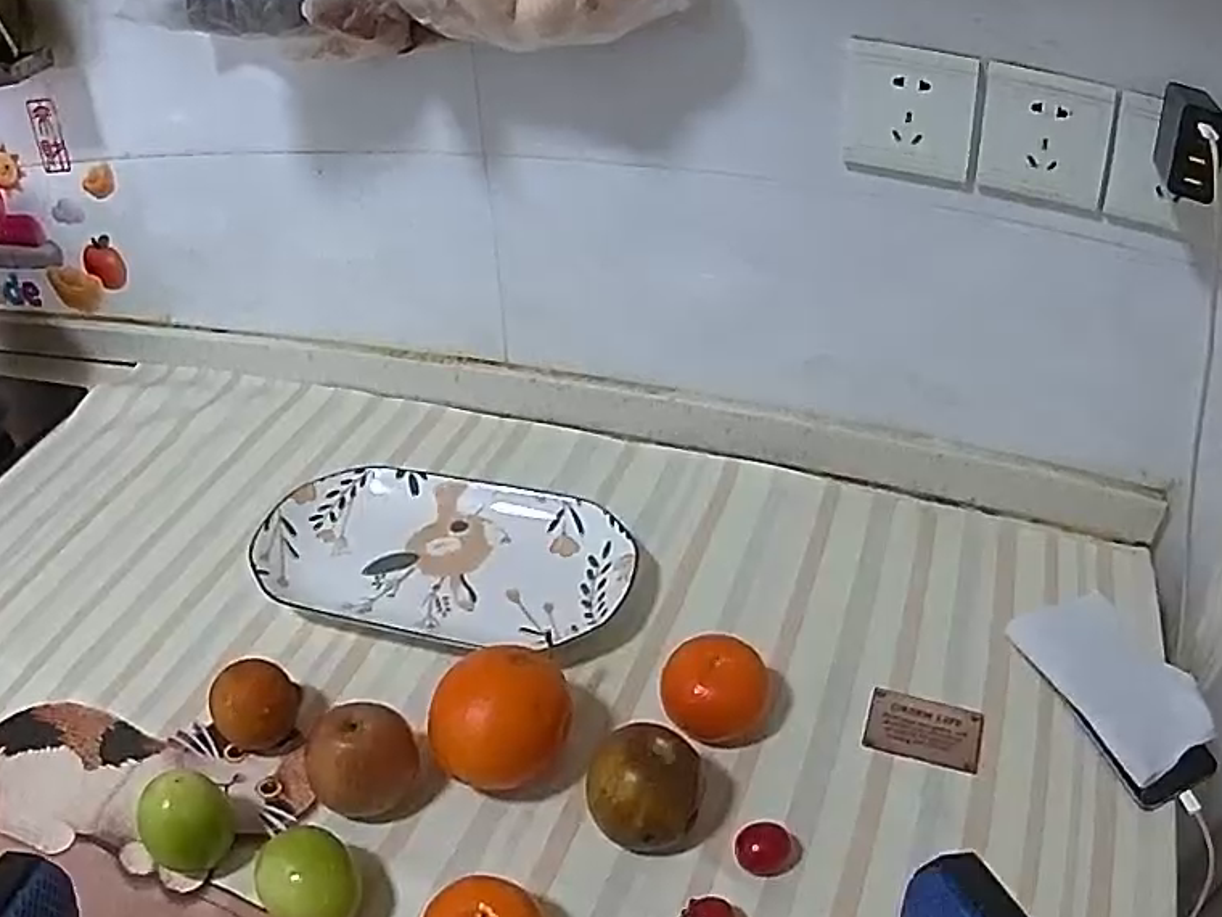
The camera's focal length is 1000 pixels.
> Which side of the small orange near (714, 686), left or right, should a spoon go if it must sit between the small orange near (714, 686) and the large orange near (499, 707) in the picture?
left
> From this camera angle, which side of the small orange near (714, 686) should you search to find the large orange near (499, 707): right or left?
left
